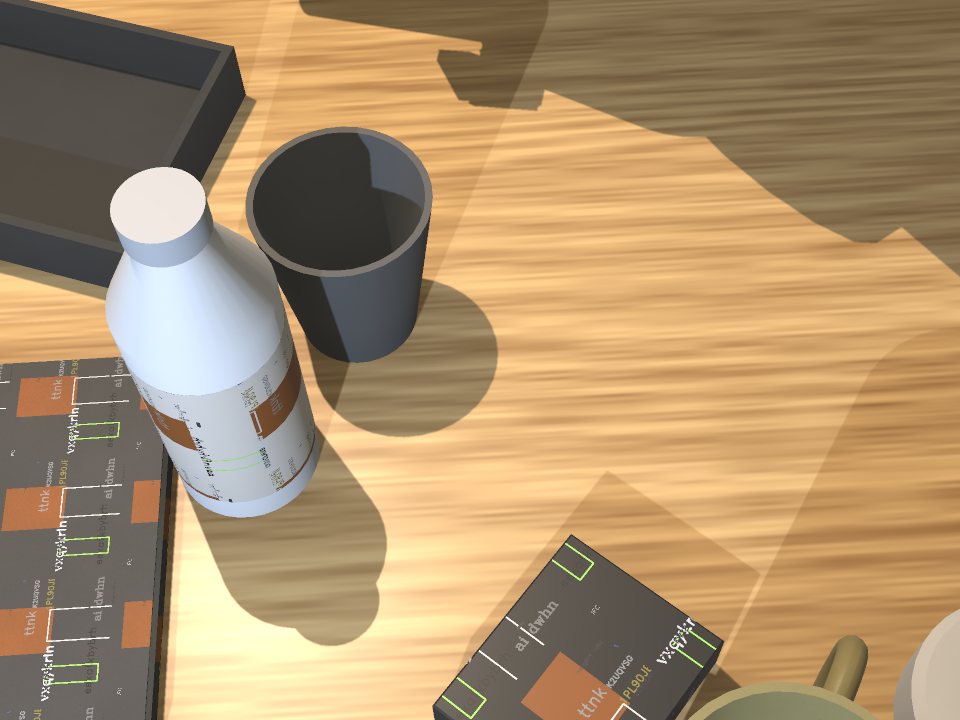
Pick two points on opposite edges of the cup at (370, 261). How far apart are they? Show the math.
True size ≈ 9.8 cm
Opposite edges: (303, 135), (409, 334)
Size in pixels = sqrt((409 - 303)^2 + (334 - 135)^2) = 225 px
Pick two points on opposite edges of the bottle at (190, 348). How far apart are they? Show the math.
True size ≈ 5.8 cm
Opposite edges: (132, 376), (283, 305)
Size in pixels = sqrt((283 - 132)^2 + (376 - 305)^2) = 167 px
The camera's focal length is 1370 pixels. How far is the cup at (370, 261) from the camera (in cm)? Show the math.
Distance from the camera = focal length * true size / size in pixels = 1370 * 9.8 / 225 = 59.7 cm
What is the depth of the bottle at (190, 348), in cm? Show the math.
Distance from the camera = focal length * true size / size in pixels = 1370 * 5.8 / 167 = 47.6 cm
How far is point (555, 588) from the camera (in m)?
0.519
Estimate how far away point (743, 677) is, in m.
0.527
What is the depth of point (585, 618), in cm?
51.3
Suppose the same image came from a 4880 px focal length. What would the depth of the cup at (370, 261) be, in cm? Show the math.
Distance from the camera = focal length * true size / size in pixels = 4880 * 9.8 / 225 = 212.6 cm
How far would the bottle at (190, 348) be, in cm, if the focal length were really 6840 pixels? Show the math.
Distance from the camera = focal length * true size / size in pixels = 6840 * 5.8 / 167 = 237.6 cm
